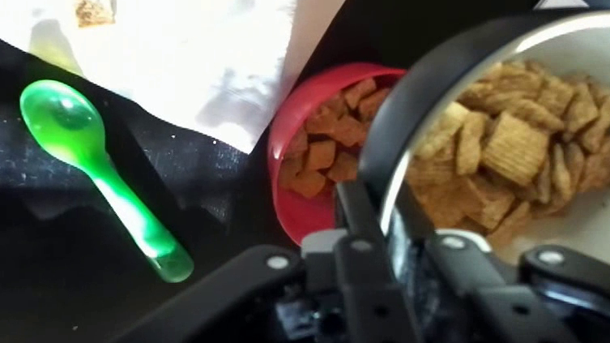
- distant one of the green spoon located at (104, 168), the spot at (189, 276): The spot at (189, 276)
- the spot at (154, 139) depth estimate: 32.6 centimeters
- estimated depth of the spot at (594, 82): 20.4 centimeters
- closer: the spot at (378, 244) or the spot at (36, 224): The spot at (378, 244)
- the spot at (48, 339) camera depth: 37.0 centimeters
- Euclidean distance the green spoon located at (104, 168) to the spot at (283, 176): 10.6 centimeters
